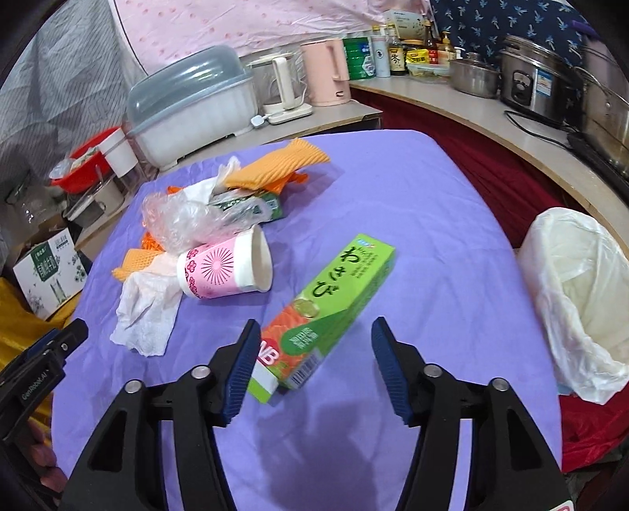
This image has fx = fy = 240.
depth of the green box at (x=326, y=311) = 18.1 cm
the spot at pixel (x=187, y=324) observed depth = 22.2 cm
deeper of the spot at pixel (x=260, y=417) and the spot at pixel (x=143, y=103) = The spot at pixel (x=143, y=103)
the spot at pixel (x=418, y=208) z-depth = 27.9 cm
